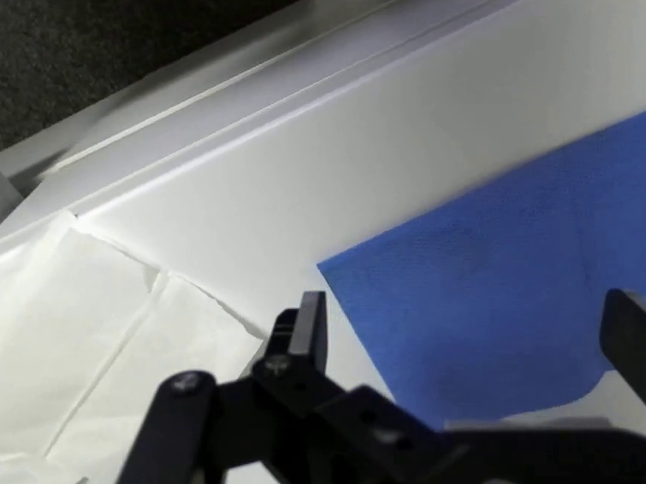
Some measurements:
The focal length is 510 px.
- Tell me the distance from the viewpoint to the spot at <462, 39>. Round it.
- 30 cm
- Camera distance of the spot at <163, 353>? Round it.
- 37 cm
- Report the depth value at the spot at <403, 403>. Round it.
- 44 cm
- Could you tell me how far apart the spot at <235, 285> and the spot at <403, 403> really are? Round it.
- 19 cm
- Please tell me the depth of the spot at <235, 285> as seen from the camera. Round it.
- 37 cm
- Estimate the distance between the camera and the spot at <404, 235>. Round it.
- 36 cm
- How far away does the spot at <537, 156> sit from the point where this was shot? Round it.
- 34 cm
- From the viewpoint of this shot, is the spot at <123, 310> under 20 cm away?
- No
